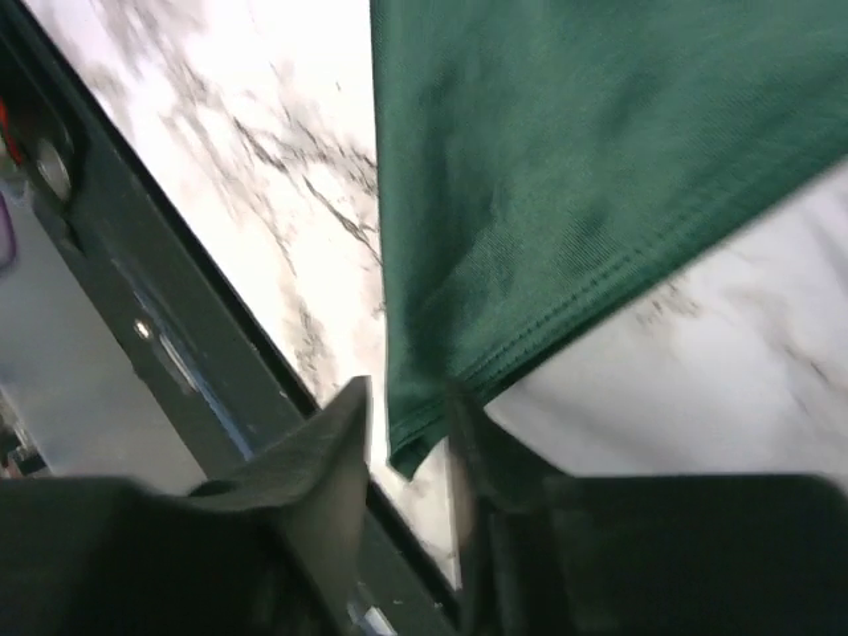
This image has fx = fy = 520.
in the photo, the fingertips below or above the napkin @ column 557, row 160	below
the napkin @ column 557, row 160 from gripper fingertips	7 cm
